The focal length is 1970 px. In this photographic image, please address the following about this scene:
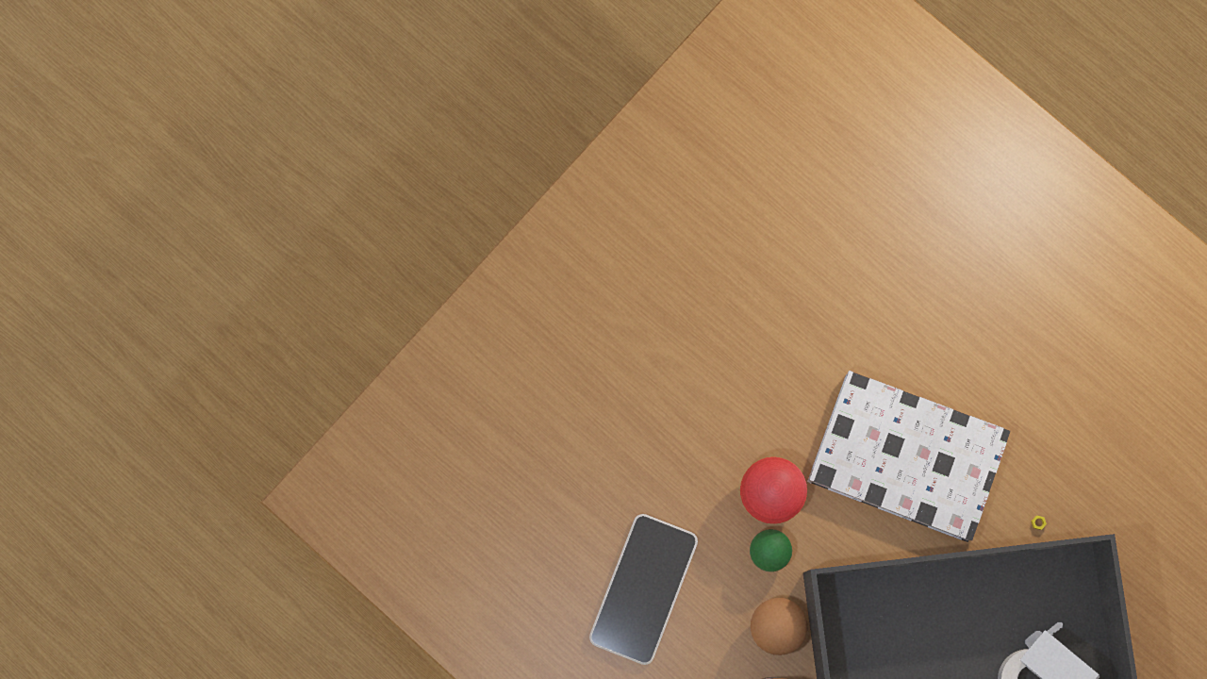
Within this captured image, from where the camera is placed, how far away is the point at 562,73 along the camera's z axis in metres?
2.760

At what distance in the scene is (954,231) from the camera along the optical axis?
2049mm

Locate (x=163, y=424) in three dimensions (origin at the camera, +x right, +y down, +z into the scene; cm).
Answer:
(-59.9, 11.6, 268.1)

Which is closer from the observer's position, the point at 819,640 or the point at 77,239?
the point at 819,640

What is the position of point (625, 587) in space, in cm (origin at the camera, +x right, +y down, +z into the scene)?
(2.2, 25.0, 198.2)

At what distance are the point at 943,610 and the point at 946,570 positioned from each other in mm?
41

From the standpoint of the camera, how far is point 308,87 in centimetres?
275.7

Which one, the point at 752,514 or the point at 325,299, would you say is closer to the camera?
the point at 752,514

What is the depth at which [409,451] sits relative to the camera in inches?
79.21

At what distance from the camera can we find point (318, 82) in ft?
9.048

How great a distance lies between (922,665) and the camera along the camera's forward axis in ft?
6.483

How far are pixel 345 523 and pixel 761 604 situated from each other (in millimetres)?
428

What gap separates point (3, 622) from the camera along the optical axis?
8.659 ft

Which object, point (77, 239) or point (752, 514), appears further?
point (77, 239)

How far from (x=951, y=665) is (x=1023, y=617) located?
88mm

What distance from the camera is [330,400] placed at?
268.7cm

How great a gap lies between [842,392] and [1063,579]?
0.955ft
